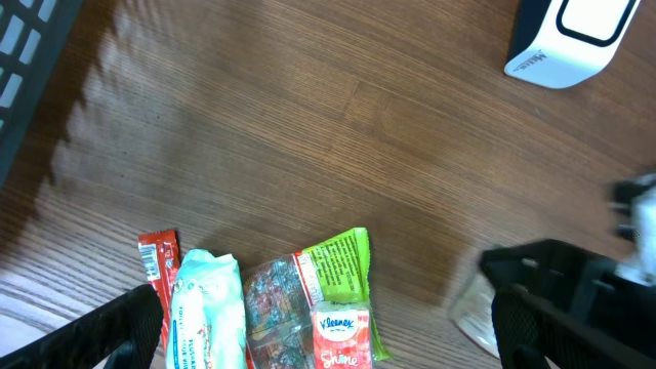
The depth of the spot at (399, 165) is 14.1 in.
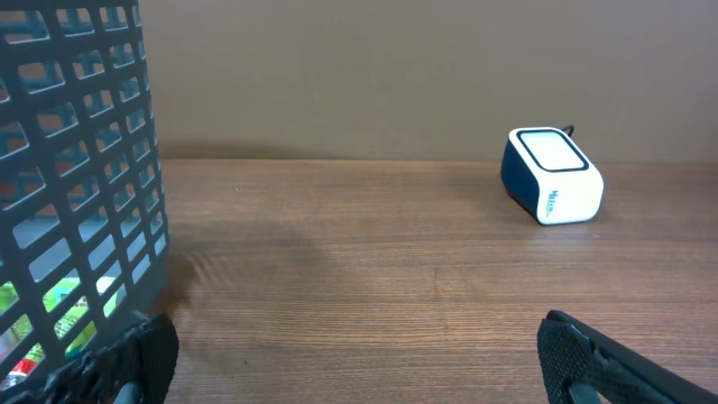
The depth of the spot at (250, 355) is 11.3 in.
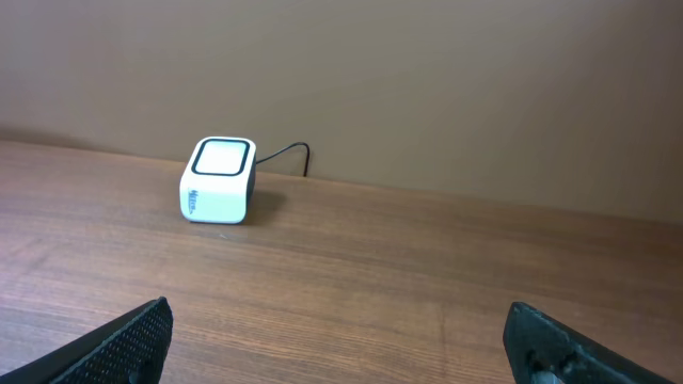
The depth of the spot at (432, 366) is 11.9 in.
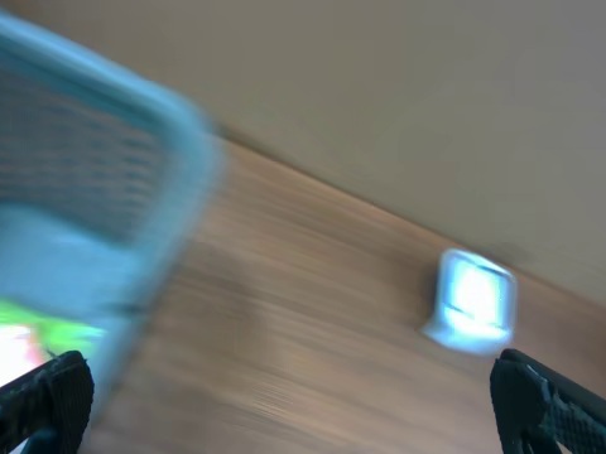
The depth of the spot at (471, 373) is 24.7 in.
